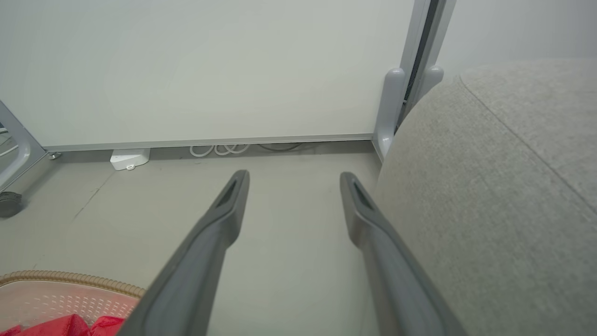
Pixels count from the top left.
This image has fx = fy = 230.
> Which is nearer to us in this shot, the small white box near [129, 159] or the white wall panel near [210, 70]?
The white wall panel.
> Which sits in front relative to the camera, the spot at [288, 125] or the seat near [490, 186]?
The seat near [490, 186].
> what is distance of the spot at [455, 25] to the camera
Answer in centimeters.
Approximately 41.3 cm.
